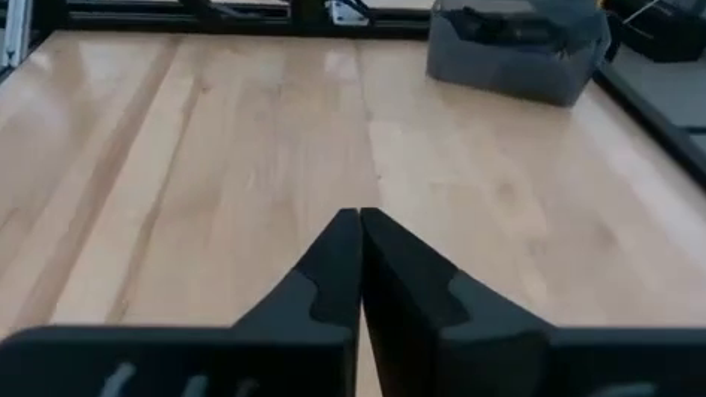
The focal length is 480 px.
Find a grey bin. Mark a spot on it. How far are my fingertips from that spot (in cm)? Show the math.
Where the fingertips would meet: at (356, 225), depth ≈ 10.9 cm
Grey bin: at (538, 76), depth ≈ 52.6 cm
Ahead = object depth - fingertip depth = 52.6 - 10.9 = 41.7 cm
Right of the fingertips ≈ 24.0 cm
Down from the fingertips ≈ -9.2 cm
Distance = √(ahead² + right² + down²) = √(41.7² + 24.0² + (-9.2)²) = 49.0 cm
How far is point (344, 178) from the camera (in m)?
0.427
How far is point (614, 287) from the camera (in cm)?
34.1
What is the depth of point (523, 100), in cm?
54.9
